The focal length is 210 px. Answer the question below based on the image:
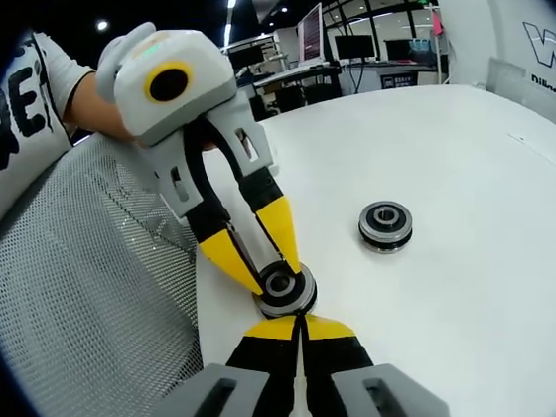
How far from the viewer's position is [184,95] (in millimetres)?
87

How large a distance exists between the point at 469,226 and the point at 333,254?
0.412 ft

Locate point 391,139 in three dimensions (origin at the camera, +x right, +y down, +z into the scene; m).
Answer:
(0.170, -0.107, 0.273)

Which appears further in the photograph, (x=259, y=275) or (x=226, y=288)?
(x=226, y=288)

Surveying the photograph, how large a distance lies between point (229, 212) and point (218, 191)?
0.223 ft

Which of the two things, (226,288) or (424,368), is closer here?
(424,368)

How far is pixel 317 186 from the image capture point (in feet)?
0.76

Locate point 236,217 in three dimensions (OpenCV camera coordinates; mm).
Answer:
(-46, 10, 231)

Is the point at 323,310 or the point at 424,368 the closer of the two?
the point at 424,368

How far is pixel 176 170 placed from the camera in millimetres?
121

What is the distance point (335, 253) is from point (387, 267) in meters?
0.04

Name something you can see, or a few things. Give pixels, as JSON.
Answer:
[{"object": "rubber ring", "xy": [306, 293]}]

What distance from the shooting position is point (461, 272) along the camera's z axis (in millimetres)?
101

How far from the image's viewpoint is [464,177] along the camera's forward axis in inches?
6.57

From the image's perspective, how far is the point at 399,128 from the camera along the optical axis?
29.8cm

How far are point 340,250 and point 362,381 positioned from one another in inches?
4.49

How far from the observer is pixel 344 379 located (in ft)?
0.16

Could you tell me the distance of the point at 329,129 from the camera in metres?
0.36
